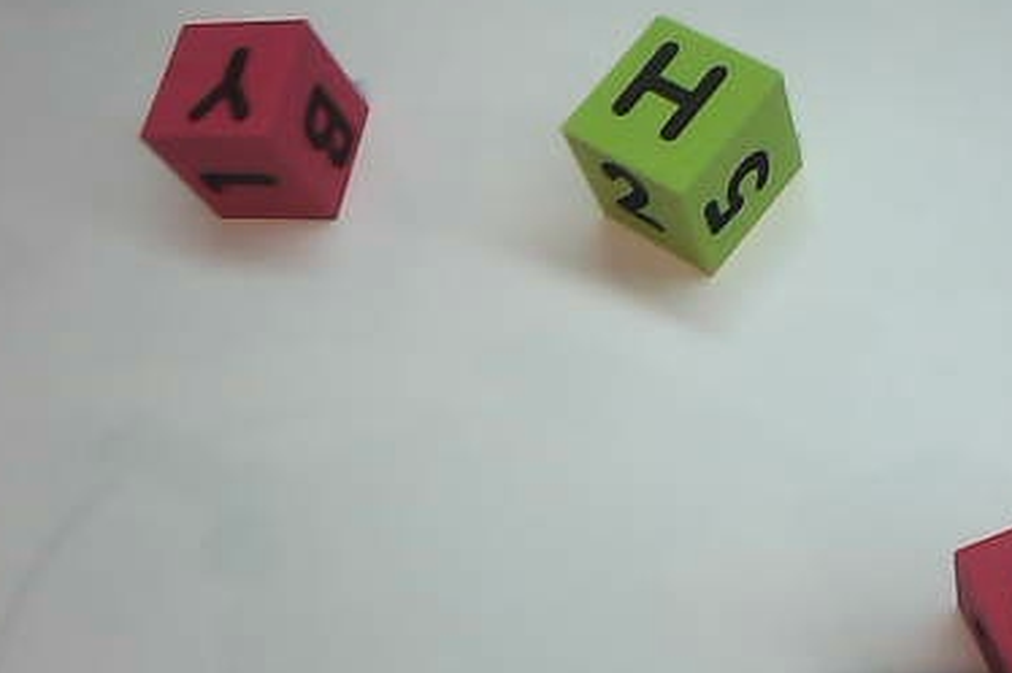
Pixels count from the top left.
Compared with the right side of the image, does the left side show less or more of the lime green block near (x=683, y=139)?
less

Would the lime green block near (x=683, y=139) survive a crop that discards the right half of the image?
no

